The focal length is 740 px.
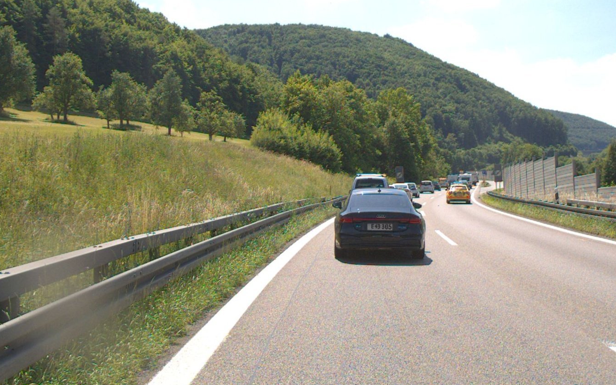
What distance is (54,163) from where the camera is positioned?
68.8 ft

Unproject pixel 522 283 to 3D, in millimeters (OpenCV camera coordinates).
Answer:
(3371, 1364, 11517)

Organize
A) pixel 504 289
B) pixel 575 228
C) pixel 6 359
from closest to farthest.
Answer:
pixel 6 359 → pixel 504 289 → pixel 575 228

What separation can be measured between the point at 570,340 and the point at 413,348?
1.61 metres

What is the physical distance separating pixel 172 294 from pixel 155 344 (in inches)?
74.7

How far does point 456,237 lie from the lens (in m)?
21.3

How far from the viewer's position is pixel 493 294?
10447 mm

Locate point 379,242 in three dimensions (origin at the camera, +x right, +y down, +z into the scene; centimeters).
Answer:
(138, 91, 1415)

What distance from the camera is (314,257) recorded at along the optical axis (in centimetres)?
1552

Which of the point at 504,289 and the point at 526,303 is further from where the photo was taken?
the point at 504,289

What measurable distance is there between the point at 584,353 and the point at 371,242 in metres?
7.55

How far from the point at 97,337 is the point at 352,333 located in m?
2.63

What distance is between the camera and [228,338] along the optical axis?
292 inches

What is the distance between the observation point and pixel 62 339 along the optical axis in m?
5.18

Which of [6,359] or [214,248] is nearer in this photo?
[6,359]

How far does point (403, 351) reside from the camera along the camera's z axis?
22.7 ft

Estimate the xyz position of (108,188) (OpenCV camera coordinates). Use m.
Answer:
(-5.60, -0.11, 21.04)

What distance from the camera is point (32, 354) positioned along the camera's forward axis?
15.1 ft

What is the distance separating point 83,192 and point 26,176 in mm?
1564

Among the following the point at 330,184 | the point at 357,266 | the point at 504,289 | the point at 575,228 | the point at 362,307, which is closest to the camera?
the point at 362,307

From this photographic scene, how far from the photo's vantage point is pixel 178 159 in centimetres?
3305

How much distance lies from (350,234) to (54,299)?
26.7 feet

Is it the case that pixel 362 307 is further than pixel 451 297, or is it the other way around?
pixel 451 297
